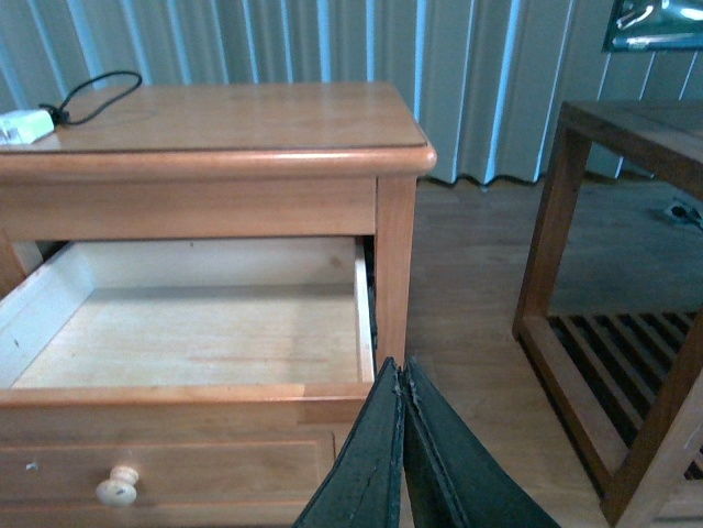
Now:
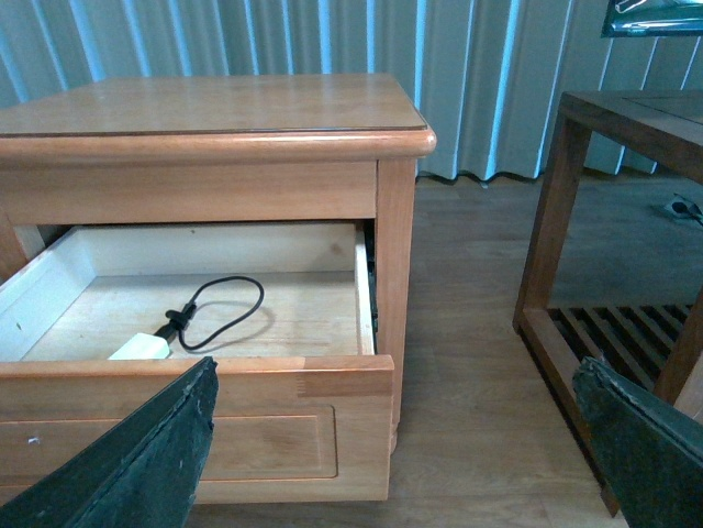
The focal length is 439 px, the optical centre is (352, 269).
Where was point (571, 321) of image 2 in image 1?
[570, 329]
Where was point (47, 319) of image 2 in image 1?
[46, 334]
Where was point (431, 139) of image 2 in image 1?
[431, 156]
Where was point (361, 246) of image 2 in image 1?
[361, 262]
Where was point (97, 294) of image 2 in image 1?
[95, 307]
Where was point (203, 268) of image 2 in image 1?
[201, 281]
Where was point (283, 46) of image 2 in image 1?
[283, 50]
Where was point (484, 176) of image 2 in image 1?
[484, 179]
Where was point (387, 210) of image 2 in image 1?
[386, 226]
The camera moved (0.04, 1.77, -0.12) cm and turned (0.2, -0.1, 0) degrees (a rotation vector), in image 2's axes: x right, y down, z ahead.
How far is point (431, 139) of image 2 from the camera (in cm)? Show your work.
Match in image 1: (431, 156)
Lens distortion: small
Corrected for the turn = (431, 156) rotated by (-0.2, 0.1, 0) degrees = (432, 158)
Parallax in y = 158 - 139 = 19 px
Pixels from centre = 158 - 269 = -111 px
Depth = (focal length · move down - pixels from centre · move ahead) / parallax = (439 · 1.77 - (-111) · (-0.12)) / 19 = (777.03 - 13.32) / 19 = 763.71 / 19 = 40.2 cm
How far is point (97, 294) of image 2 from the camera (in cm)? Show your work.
Match in image 1: (95, 307)
Lens distortion: small
Corrected for the turn = (95, 307) rotated by (-0.2, 0.1, 0) degrees = (96, 309)
Parallax in y = 309 - 294 = 15 px
Pixels from centre = 309 - 269 = 40 px
Depth = (focal length · move down - pixels from centre · move ahead) / parallax = (439 · 1.77 - 40 · (-0.12)) / 15 = (777.03 - (-4.8)) / 15 = 781.83 / 15 = 52.1 cm
